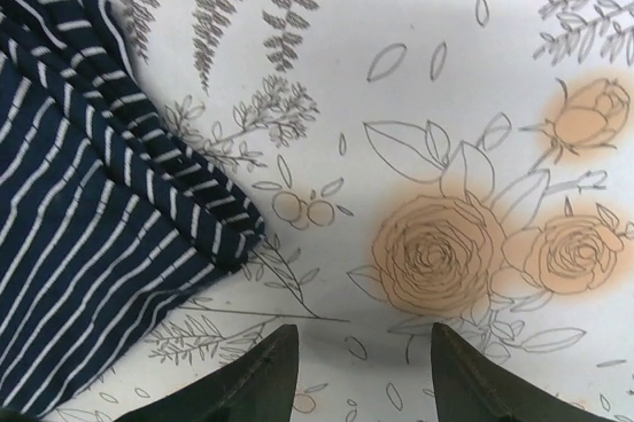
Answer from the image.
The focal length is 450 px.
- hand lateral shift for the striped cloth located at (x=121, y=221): Left 7.5cm.
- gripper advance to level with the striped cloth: 2.1cm.
